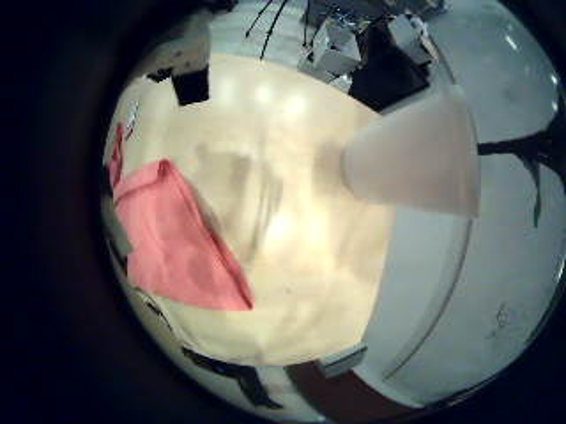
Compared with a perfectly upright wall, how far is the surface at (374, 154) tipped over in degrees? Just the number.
0
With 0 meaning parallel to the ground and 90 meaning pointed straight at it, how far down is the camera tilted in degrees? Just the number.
78
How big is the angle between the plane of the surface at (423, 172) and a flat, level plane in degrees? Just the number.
90
